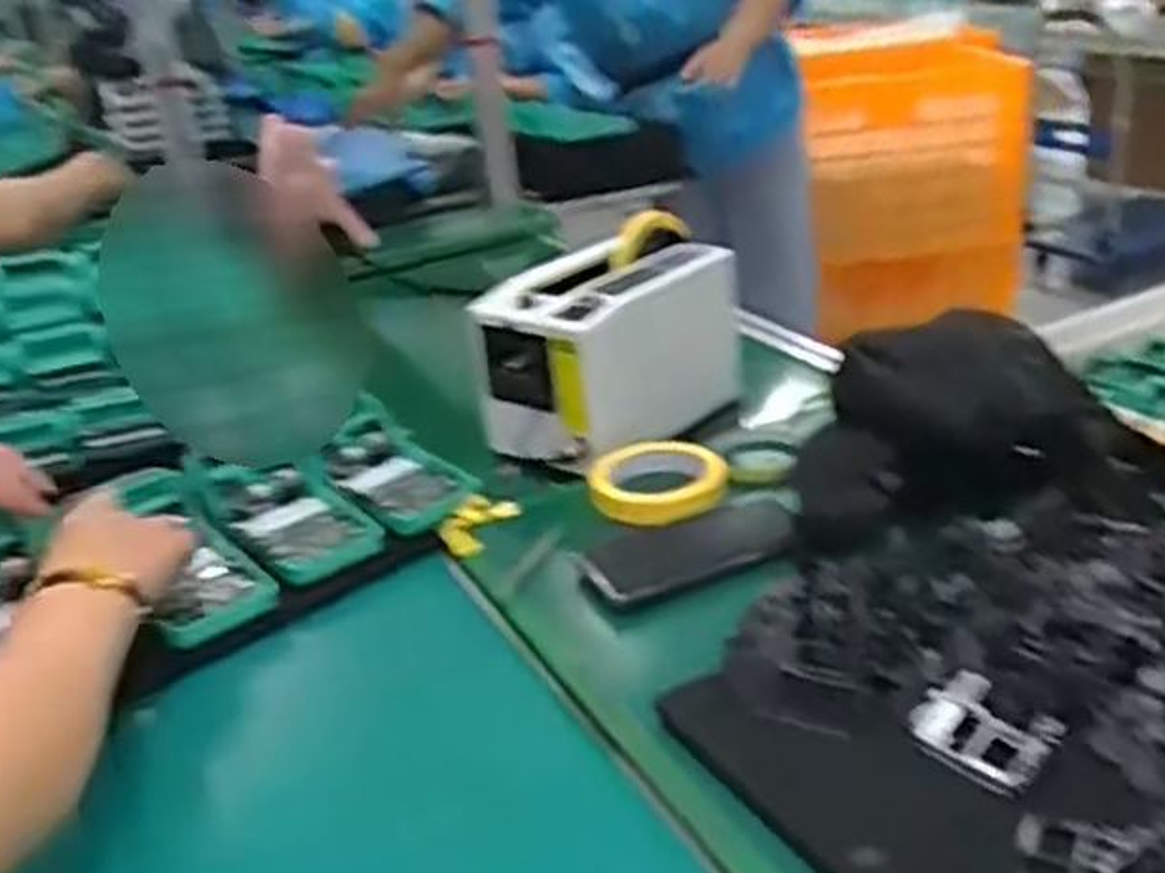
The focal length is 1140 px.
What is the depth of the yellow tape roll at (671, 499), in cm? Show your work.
Endpoints: (586, 483), (727, 483)
True span ≈ 11.0 cm
Span in pixels = 727 - 586 = 141 px
Depth = focal length · true span / span in pixels = 1140 · 11.0 / 141 = 88.9 cm
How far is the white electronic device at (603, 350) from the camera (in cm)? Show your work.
Endpoints: (477, 350), (740, 350)
True span ≈ 23.7 cm
Span in pixels = 740 - 477 = 263 px
Depth = focal length · true span / span in pixels = 1140 · 23.7 / 263 = 102.7 cm
